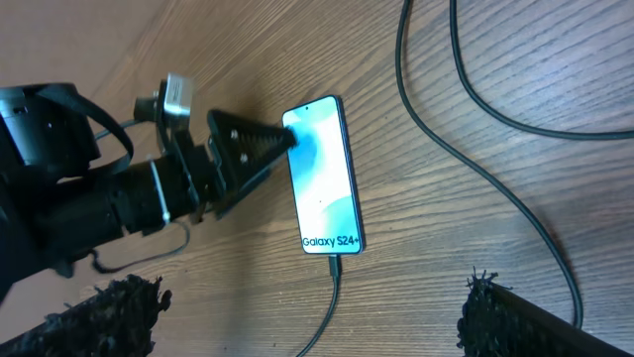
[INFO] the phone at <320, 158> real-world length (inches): 6.2
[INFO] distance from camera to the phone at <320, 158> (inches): 13.0
